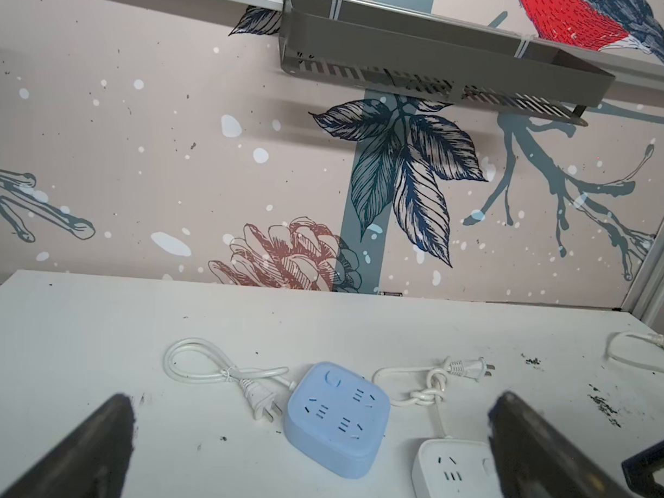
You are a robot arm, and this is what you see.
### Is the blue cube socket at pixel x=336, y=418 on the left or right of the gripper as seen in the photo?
right

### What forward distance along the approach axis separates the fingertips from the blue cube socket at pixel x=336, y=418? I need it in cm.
about 17.9 cm

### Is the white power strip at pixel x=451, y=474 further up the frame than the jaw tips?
no

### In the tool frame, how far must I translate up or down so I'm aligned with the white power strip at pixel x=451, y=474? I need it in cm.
down 27.6 cm

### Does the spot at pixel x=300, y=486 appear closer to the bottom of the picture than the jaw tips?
yes

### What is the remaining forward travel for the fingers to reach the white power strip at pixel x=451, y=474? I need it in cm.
about 13.4 cm

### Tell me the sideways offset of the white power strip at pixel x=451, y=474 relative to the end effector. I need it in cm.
right 13.4 cm

